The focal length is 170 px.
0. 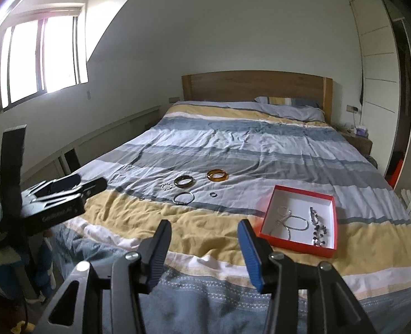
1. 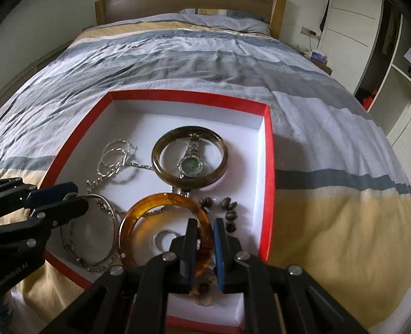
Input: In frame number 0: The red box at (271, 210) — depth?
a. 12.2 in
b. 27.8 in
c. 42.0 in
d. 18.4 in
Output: d
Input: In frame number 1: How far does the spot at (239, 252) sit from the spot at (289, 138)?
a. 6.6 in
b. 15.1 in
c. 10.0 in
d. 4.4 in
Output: a
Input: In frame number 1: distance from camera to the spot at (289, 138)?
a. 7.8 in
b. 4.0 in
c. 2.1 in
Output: a
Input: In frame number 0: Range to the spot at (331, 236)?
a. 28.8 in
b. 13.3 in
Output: b
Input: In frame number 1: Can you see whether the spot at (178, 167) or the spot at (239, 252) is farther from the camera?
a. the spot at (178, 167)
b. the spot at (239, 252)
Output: a
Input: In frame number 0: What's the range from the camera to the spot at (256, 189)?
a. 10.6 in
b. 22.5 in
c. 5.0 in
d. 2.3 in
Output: b
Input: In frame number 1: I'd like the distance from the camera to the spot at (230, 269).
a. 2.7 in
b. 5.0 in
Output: a
